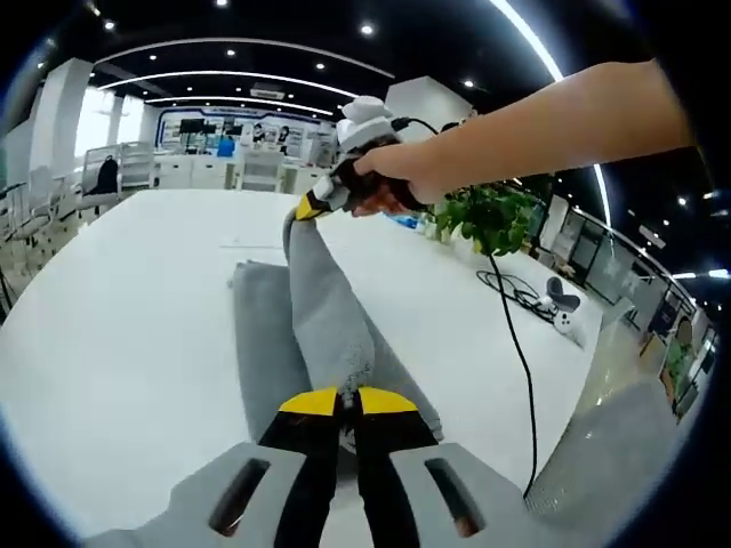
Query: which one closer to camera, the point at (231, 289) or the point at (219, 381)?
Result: The point at (219, 381)
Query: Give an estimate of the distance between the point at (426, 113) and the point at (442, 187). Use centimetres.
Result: 346.0 centimetres
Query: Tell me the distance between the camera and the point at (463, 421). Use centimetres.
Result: 21.8 centimetres
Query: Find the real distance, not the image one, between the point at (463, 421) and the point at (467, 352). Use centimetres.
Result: 13.8 centimetres
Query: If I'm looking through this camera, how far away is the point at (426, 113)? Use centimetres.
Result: 272.6 centimetres
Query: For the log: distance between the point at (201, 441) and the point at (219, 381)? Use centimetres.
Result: 6.8 centimetres
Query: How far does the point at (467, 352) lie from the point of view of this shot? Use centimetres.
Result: 33.7 centimetres
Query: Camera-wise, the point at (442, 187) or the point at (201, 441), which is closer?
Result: The point at (201, 441)
